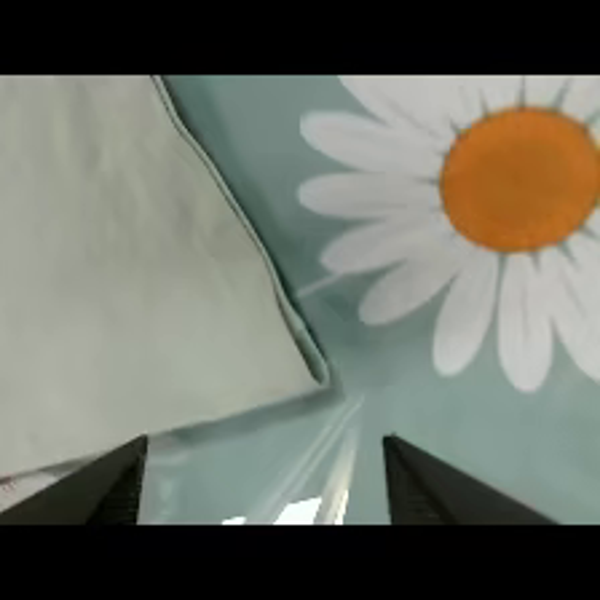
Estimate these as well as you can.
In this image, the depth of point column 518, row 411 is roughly nineteen centimetres.
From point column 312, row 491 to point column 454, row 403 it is eight centimetres.
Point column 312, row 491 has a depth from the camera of twenty-five centimetres.
